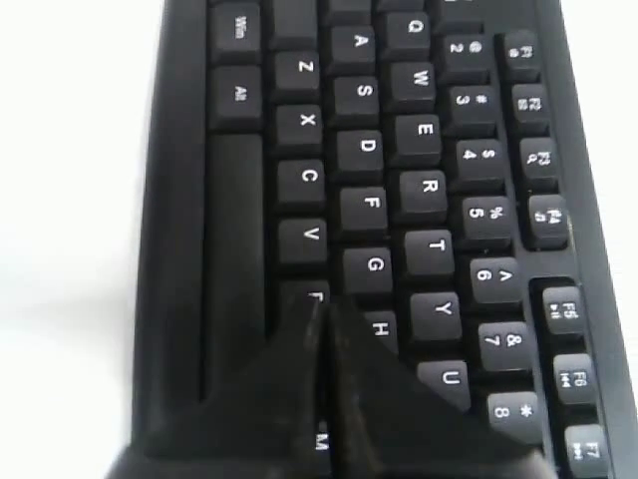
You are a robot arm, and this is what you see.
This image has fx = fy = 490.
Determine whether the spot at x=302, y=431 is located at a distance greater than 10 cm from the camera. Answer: no
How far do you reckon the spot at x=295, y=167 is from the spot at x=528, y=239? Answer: about 7.5 cm
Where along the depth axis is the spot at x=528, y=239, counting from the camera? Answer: about 15.2 cm
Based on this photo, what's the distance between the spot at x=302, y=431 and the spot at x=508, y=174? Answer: about 12.2 cm
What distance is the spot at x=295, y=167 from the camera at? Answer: about 15.4 cm
